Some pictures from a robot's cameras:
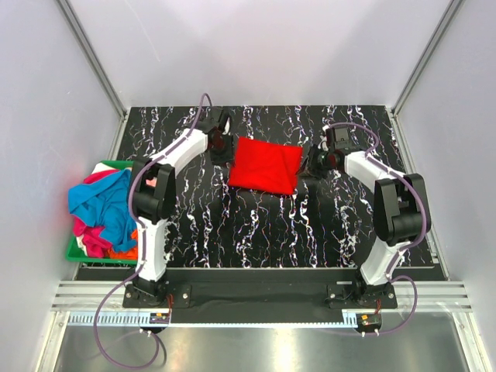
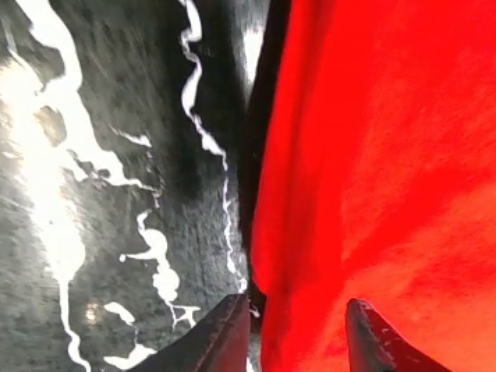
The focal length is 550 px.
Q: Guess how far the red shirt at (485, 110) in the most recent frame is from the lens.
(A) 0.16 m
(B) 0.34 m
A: A
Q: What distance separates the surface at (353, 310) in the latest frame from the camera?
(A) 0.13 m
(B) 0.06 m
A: A
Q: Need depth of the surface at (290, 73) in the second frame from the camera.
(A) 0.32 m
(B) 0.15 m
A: B
